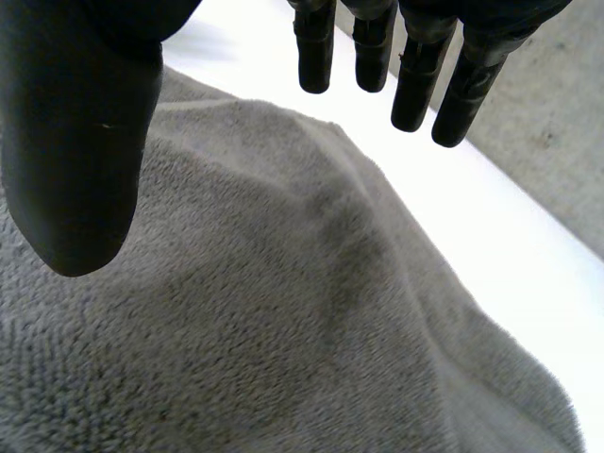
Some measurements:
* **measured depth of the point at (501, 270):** 37.8 cm
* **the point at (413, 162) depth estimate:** 43.4 cm
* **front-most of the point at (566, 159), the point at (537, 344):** the point at (537, 344)
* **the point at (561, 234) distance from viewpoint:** 51.2 cm
